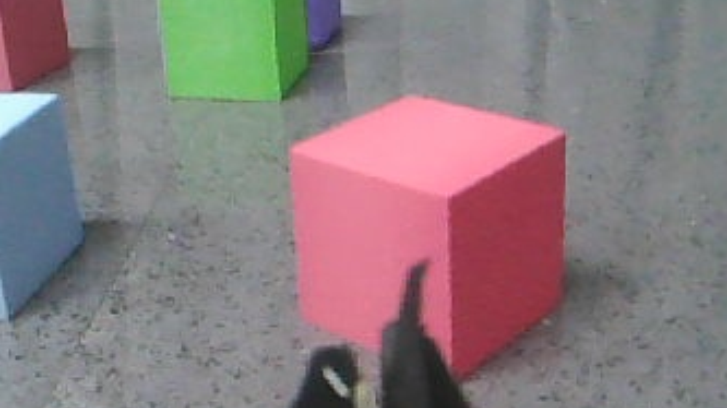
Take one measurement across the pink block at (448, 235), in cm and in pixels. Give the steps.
Real span: about 8.2 cm
Edge pixels: (296, 232), (562, 238)
Span in the image = sqrt((562 - 296)^2 + (238 - 232)^2) = 266 px
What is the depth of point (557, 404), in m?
0.295
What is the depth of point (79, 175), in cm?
47.1
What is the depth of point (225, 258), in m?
0.390
